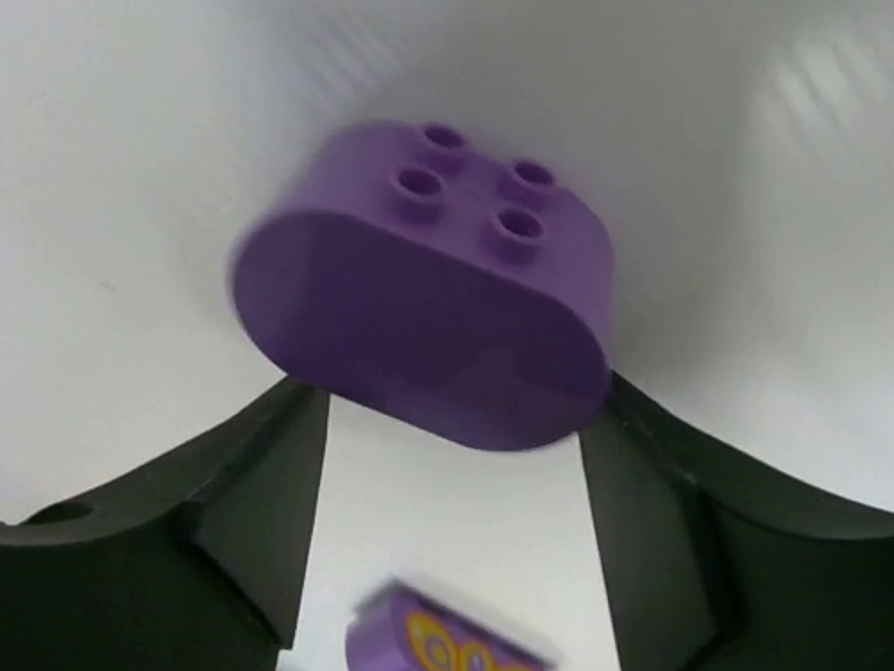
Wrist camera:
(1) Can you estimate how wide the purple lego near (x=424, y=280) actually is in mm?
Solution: 51 millimetres
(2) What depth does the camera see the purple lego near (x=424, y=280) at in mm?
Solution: 98 millimetres
